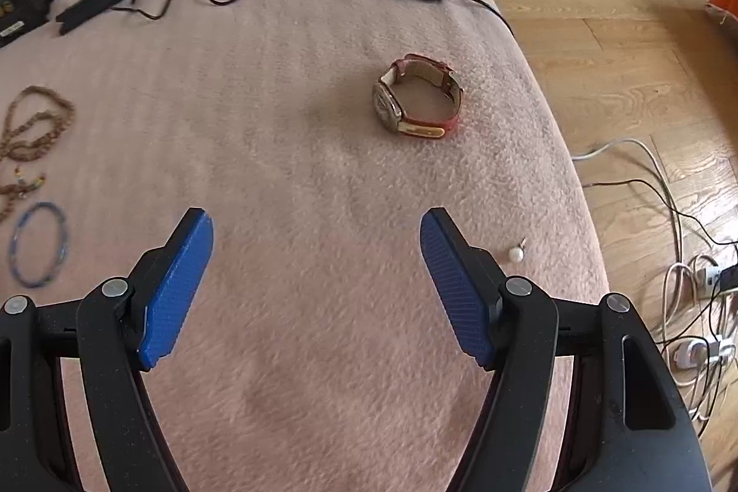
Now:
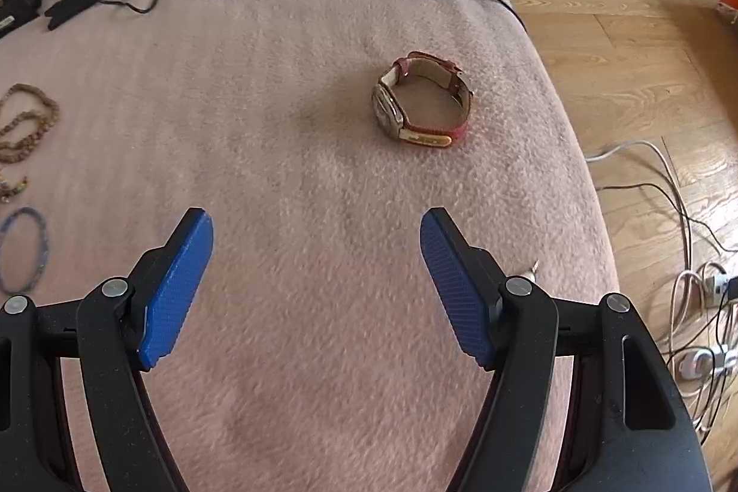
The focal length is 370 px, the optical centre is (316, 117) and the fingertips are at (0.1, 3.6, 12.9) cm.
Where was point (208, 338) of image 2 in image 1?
[227, 315]
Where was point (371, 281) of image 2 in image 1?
[376, 258]
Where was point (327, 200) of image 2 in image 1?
[335, 186]
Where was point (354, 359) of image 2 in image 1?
[363, 329]
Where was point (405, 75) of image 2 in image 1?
[402, 75]
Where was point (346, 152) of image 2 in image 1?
[350, 144]
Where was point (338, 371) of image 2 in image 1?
[348, 340]
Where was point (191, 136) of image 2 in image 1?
[207, 132]
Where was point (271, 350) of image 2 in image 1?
[286, 323]
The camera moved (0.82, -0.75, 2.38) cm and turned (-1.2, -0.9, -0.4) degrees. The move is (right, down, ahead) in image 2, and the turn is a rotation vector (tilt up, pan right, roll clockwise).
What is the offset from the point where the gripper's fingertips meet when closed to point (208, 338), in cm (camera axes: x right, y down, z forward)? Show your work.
Match in image 1: (227, 315)
Lens distortion: too large to triangulate
Estimated depth ≈ 15.8 cm
Right of the camera ≈ -5.5 cm
Down from the camera ≈ 11.3 cm
From the fingertips = (right, down, depth) - fingertips = (-5.5, 11.3, 15.8) - (0.1, 3.6, 12.9) = (-5.6, 7.7, 2.9) cm
Between the fingers? no
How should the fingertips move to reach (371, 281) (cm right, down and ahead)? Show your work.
Match in image 1: (376, 258)
Lens distortion: too large to triangulate
Estimated depth ≈ 16.7 cm
Right of the camera ≈ 2.7 cm
Down from the camera ≈ 8.0 cm
From the fingertips = (right, down, depth) - fingertips = (2.7, 8.0, 16.7) - (0.1, 3.6, 12.9) = (2.6, 4.4, 3.8) cm
Between the fingers? no
